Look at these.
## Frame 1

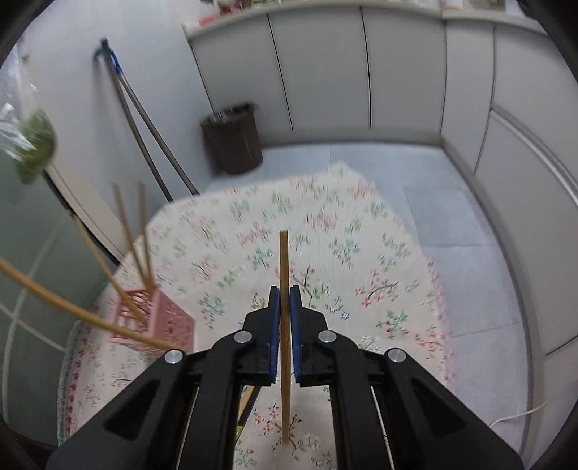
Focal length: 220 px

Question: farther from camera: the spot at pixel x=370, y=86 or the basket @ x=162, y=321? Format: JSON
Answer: {"estimate": "spot at pixel x=370, y=86"}

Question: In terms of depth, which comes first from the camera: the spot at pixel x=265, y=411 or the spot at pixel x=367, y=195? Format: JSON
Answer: {"estimate": "spot at pixel x=265, y=411"}

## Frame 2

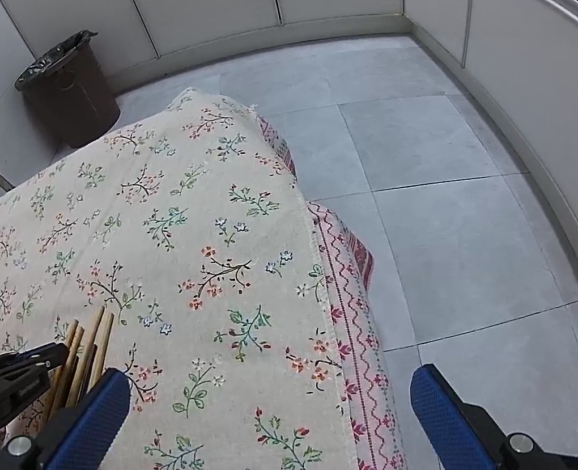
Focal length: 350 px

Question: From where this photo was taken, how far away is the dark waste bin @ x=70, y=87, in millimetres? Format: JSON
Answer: {"estimate_mm": 766}

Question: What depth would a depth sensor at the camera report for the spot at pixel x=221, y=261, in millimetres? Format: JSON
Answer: {"estimate_mm": 278}

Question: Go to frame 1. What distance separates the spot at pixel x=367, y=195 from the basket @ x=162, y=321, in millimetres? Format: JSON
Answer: {"estimate_mm": 383}

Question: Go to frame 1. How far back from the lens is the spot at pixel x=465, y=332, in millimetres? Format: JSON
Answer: {"estimate_mm": 404}

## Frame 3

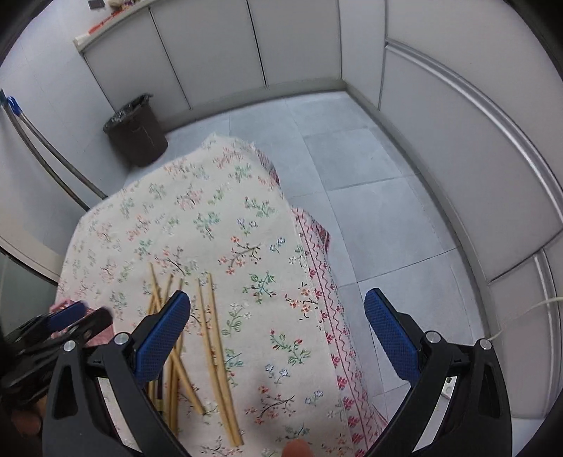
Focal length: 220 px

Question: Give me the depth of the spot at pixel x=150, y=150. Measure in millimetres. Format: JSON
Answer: {"estimate_mm": 850}

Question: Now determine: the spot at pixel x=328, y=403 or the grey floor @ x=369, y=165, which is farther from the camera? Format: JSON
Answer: {"estimate": "grey floor @ x=369, y=165"}

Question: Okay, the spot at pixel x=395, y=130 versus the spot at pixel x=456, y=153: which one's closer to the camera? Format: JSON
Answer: {"estimate": "spot at pixel x=456, y=153"}

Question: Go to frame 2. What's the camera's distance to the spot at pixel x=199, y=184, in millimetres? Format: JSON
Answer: {"estimate_mm": 332}

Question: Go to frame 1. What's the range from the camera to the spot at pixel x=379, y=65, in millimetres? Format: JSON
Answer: {"estimate_mm": 704}

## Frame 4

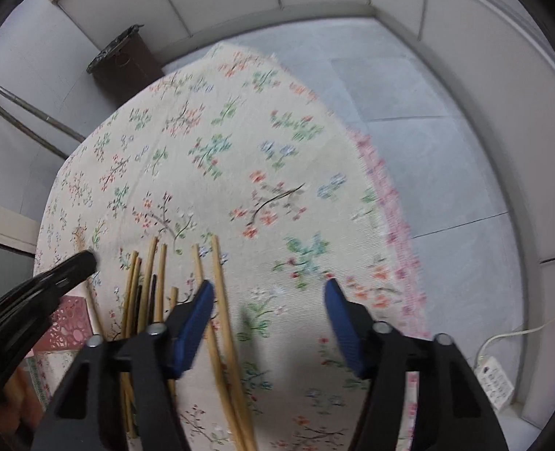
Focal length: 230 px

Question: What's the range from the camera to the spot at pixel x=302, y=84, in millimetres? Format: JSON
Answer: {"estimate_mm": 214}

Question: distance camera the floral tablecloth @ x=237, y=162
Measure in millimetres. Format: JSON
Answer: {"estimate_mm": 187}

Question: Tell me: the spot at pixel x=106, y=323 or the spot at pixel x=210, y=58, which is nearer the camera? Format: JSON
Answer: {"estimate": "spot at pixel x=106, y=323"}

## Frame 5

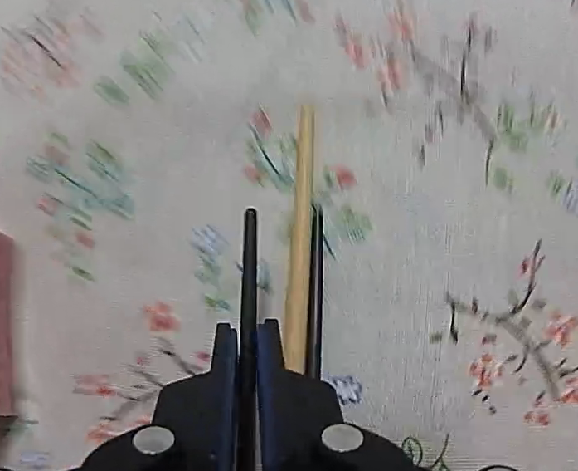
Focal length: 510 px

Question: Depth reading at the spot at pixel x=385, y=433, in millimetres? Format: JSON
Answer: {"estimate_mm": 143}

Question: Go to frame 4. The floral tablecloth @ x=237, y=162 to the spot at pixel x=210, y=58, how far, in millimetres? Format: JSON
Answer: {"estimate_mm": 192}

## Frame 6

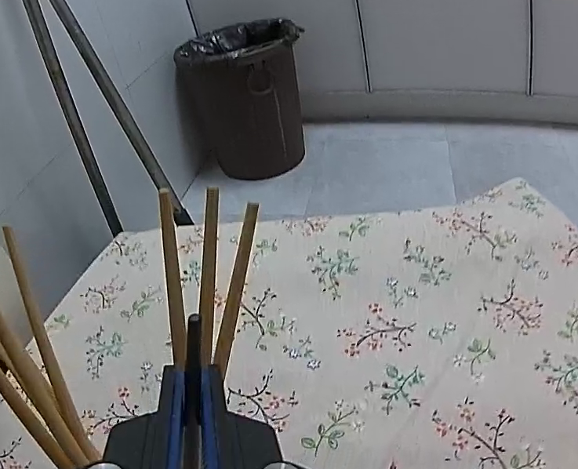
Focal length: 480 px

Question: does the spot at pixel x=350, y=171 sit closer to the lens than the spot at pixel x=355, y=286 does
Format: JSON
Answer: {"estimate": false}

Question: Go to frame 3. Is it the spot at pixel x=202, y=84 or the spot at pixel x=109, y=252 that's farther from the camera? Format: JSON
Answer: {"estimate": "spot at pixel x=202, y=84"}

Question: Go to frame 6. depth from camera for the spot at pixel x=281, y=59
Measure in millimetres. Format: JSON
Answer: {"estimate_mm": 924}

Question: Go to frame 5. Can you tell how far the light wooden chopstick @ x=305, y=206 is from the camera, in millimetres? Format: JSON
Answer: {"estimate_mm": 164}

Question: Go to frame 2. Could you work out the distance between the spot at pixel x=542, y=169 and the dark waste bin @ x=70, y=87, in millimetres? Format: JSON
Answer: {"estimate_mm": 1135}

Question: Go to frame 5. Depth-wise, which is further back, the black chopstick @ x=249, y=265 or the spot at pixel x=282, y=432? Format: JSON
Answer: {"estimate": "black chopstick @ x=249, y=265"}

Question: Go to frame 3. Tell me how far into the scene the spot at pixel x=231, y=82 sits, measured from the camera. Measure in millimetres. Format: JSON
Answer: {"estimate_mm": 859}

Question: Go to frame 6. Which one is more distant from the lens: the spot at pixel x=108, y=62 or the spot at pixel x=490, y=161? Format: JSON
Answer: {"estimate": "spot at pixel x=490, y=161"}

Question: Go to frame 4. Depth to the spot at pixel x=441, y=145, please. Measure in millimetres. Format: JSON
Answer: {"estimate_mm": 430}

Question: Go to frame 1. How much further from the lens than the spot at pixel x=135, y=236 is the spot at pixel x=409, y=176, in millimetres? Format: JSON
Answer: {"estimate_mm": 210}

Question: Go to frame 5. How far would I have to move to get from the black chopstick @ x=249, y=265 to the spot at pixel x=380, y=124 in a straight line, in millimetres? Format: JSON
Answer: {"estimate_mm": 65}

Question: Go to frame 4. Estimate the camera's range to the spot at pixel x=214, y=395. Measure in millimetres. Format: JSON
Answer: {"estimate_mm": 144}

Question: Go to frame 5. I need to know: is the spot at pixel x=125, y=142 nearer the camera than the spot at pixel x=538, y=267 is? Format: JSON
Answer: {"estimate": false}

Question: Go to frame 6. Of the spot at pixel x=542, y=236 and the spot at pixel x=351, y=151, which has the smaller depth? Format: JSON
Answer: {"estimate": "spot at pixel x=542, y=236"}

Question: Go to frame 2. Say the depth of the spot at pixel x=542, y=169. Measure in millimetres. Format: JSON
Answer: {"estimate_mm": 530}

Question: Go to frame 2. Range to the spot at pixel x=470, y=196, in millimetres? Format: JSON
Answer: {"estimate_mm": 615}

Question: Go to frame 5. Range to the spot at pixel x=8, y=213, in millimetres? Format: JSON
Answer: {"estimate_mm": 180}

